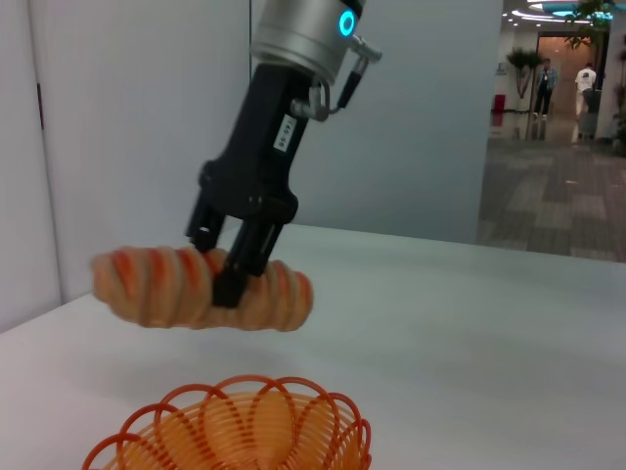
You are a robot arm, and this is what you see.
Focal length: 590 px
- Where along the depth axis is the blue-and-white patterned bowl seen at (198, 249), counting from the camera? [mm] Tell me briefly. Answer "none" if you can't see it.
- none
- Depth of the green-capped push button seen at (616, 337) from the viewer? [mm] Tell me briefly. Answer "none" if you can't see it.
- none
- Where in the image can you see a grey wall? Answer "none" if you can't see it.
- (421, 128)
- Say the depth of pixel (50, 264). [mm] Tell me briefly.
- It's about 566 millimeters away.
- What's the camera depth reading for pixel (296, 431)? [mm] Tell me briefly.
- The camera is 352 millimeters from pixel (296, 431).
